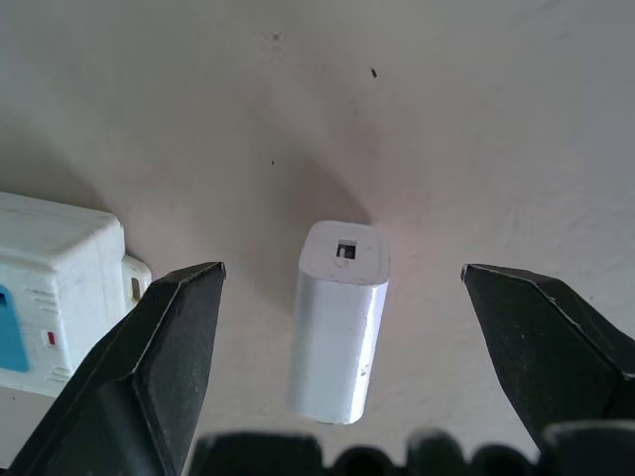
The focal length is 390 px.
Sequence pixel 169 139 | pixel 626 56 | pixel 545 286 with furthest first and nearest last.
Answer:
pixel 169 139, pixel 626 56, pixel 545 286

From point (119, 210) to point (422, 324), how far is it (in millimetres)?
123

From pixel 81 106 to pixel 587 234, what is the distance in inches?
7.01

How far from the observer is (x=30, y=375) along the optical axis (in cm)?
14.4

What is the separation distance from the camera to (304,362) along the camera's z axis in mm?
110

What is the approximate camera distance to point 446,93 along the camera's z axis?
0.382ft

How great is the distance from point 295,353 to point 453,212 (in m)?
0.068

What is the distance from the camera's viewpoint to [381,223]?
0.134 metres

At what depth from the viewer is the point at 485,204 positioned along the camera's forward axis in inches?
4.99

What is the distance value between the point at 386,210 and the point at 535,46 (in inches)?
2.48

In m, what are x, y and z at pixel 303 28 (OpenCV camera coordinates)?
(-0.002, -0.063, 0.118)

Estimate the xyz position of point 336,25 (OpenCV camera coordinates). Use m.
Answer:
(0.008, -0.063, 0.116)

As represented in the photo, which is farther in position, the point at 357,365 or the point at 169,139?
the point at 169,139

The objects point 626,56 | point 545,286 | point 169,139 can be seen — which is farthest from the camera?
point 169,139

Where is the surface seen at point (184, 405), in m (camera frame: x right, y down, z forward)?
(-0.024, 0.032, 0.073)

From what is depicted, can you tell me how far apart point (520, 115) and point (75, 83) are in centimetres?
14.5

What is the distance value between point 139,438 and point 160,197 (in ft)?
0.338

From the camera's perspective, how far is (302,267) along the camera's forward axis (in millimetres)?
105

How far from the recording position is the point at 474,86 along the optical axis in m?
0.114

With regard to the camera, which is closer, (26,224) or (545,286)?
(545,286)

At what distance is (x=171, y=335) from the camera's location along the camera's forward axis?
0.226 ft

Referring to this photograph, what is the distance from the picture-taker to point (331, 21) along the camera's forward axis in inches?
4.55

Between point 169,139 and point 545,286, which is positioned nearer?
point 545,286
